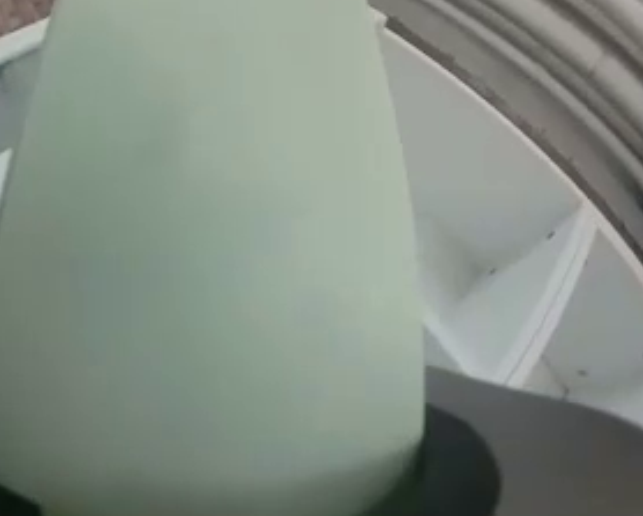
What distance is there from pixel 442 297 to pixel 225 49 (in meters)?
0.626

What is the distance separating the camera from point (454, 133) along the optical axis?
550 mm

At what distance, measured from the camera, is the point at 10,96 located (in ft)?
0.890

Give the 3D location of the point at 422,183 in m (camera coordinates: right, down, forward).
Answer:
(0.182, -0.126, 0.647)

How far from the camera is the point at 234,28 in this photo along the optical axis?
0.185ft

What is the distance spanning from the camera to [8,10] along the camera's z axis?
66.7 cm

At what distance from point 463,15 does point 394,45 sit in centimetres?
71.3

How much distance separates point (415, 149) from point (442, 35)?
77.1 cm

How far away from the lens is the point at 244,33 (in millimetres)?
57

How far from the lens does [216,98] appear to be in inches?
2.09

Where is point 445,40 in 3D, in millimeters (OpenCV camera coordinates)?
(466, -695, 1096)

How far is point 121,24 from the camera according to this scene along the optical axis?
47mm

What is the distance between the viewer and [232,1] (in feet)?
0.187

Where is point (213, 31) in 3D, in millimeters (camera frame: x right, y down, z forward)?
(-18, -42, 55)

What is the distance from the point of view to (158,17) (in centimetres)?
5.0
